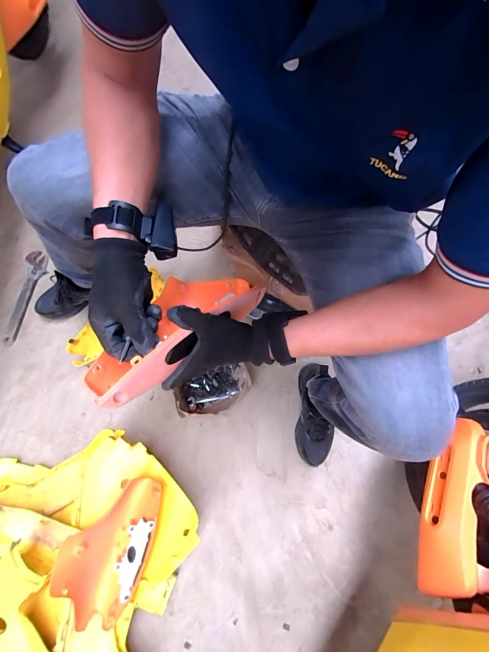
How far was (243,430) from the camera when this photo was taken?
77.7cm

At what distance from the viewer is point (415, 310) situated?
265 mm

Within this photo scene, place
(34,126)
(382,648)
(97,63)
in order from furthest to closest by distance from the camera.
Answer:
(34,126), (382,648), (97,63)

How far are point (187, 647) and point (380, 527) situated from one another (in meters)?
0.57

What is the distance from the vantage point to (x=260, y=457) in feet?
2.50

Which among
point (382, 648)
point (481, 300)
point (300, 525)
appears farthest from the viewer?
point (300, 525)

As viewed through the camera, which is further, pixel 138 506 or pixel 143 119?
pixel 138 506

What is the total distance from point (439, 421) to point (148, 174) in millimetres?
458

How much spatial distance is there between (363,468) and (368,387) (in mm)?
575

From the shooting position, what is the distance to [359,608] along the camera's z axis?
0.69 m

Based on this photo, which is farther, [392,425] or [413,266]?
[413,266]

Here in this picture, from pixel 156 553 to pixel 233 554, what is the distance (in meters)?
0.21

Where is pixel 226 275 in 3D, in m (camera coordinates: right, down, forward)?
(-0.058, -0.162, 0.862)

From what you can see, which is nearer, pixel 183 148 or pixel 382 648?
pixel 183 148

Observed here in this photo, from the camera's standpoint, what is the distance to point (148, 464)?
689 millimetres

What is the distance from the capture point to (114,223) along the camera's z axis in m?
0.33

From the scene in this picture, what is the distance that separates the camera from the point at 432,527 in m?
0.49

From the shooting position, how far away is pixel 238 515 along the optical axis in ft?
2.40

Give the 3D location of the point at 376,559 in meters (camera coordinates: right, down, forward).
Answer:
(0.343, 0.606, 0.700)

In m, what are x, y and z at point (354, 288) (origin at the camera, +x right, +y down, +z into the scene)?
(0.152, -0.052, 0.375)

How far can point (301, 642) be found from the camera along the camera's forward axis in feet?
2.22

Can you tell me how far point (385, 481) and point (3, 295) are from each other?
1258 mm

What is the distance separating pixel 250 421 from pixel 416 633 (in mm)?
492
